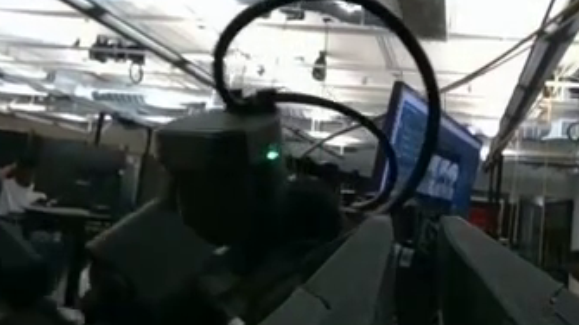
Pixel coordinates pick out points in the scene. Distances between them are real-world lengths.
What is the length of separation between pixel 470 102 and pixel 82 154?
3644mm

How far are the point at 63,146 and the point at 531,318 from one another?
578.5cm

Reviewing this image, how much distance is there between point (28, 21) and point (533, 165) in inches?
206.80

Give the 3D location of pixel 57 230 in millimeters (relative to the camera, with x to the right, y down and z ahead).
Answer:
(-1905, 565, 4993)

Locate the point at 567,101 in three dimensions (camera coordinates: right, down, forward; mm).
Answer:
(2669, -586, 5045)

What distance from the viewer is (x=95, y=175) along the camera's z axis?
5387 millimetres

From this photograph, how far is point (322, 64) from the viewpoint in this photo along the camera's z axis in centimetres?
523.7

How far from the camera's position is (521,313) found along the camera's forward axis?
0.214 feet

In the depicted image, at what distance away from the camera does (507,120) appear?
496.8 cm

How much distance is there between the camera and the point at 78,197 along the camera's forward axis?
17.516 feet

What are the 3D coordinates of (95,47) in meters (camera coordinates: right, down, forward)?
(-1.928, -1.170, 5.930)

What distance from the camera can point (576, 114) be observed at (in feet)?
16.469

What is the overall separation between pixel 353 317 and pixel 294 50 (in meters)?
5.363

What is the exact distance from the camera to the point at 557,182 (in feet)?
16.614

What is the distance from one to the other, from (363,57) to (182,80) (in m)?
1.982

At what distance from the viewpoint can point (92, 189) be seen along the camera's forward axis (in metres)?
5.356

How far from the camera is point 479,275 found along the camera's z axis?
0.078m

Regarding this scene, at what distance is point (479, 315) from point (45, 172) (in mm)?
5747
